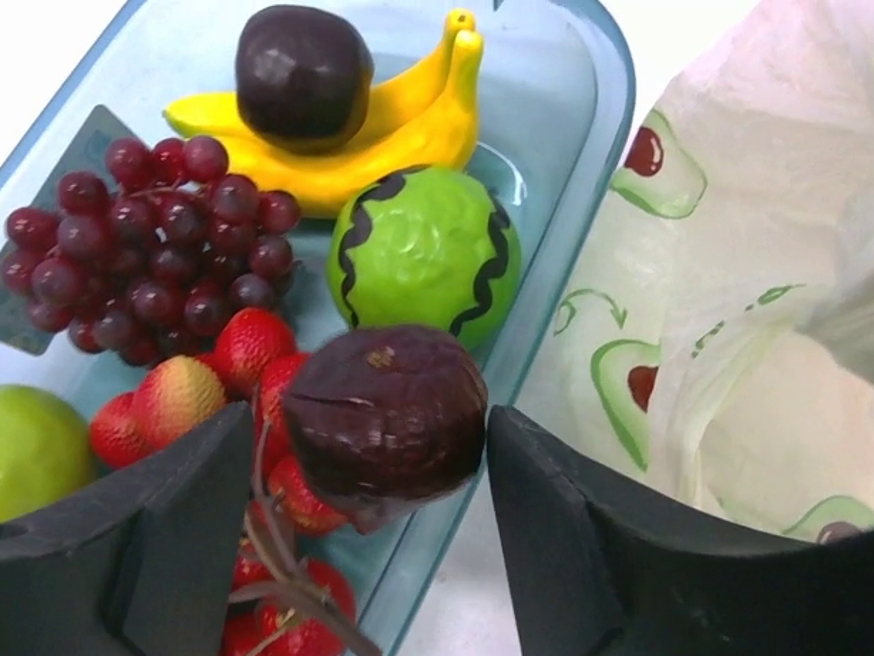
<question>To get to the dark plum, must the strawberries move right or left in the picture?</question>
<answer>right</answer>
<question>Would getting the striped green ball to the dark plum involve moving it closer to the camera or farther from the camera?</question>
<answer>closer</answer>
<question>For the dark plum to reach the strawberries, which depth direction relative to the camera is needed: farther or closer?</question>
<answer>farther</answer>
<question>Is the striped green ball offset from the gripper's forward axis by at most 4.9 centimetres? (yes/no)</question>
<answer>yes</answer>
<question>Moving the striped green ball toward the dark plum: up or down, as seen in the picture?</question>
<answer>down</answer>
